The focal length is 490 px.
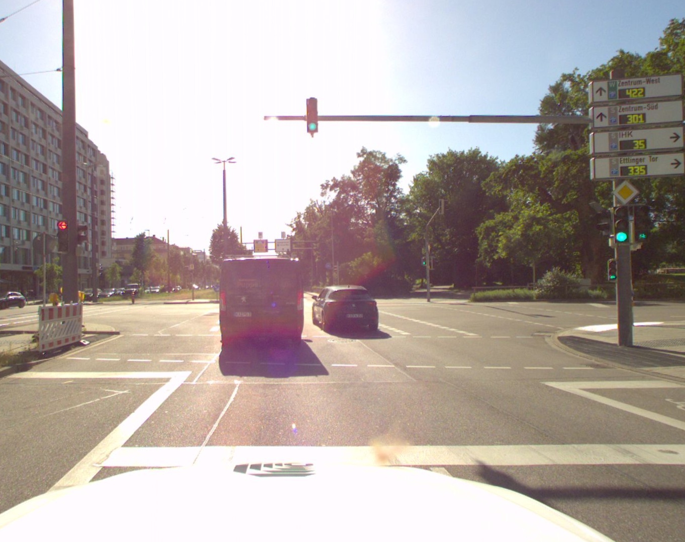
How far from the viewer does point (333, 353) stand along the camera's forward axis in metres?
10.8

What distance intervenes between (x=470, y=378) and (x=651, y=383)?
100.0 inches

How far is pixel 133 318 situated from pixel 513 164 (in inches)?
1262

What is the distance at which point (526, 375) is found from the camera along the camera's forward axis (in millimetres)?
8683

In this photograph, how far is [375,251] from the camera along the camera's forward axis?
52.5 meters

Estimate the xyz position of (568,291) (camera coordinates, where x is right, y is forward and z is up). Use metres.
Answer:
(13.42, 32.36, -1.26)

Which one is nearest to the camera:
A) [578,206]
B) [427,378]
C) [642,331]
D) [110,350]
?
[427,378]

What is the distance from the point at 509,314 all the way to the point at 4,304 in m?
36.7

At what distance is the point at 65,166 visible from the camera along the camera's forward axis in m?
11.9

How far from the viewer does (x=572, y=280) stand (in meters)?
32.4

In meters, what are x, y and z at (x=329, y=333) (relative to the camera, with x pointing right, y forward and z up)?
(-0.49, 14.74, -1.86)

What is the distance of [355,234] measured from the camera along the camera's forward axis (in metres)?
52.8

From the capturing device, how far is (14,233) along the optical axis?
6229cm

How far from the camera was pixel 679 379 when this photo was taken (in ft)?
27.8

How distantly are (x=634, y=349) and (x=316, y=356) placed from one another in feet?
22.0

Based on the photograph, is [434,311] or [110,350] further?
[434,311]

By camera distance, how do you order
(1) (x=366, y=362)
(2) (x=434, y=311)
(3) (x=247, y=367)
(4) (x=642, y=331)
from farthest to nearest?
(2) (x=434, y=311) > (4) (x=642, y=331) > (1) (x=366, y=362) > (3) (x=247, y=367)

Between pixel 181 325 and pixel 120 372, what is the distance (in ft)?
31.3

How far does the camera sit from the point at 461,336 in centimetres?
1393

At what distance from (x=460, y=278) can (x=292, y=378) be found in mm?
65474

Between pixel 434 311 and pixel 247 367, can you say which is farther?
pixel 434 311

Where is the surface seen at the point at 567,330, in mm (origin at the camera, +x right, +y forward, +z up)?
(6354, 15382, -1734)

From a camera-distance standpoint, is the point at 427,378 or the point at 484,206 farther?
the point at 484,206
